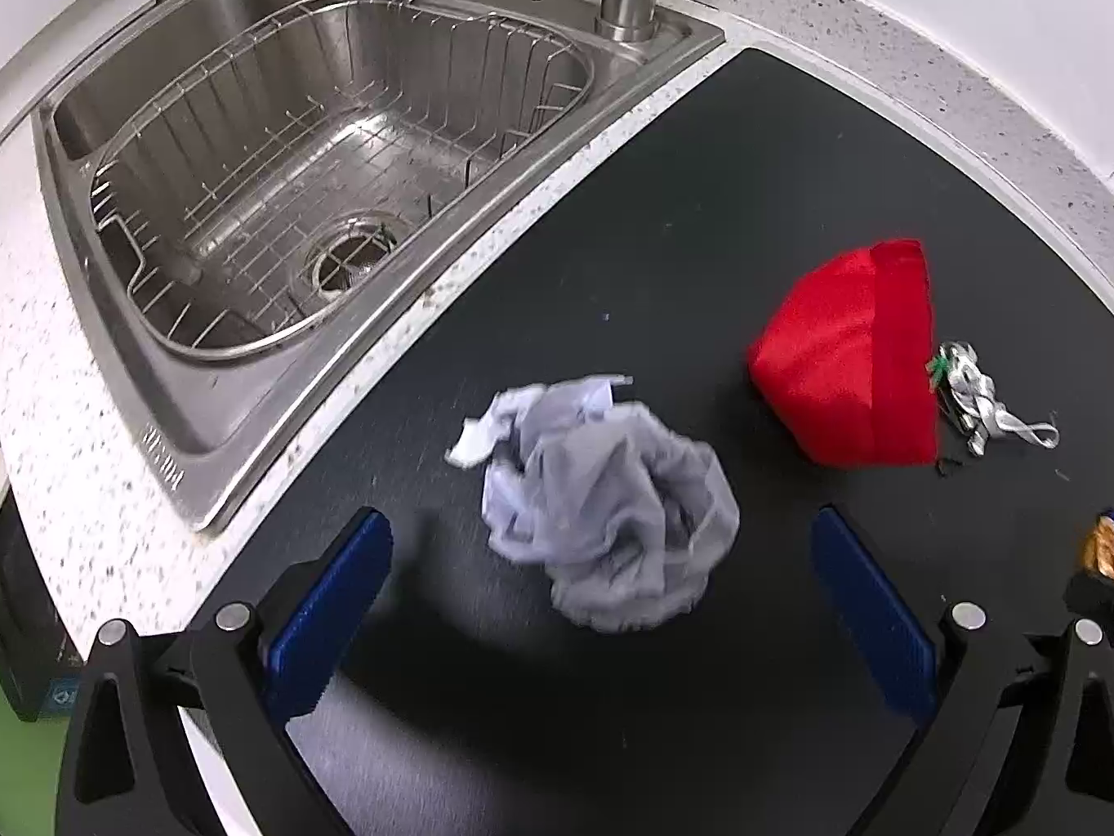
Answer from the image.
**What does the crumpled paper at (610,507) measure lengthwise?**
Looks like 6.2 cm.

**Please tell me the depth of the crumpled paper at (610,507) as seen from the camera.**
Approximately 9.7 cm.

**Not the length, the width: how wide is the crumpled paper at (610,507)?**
4.1 cm

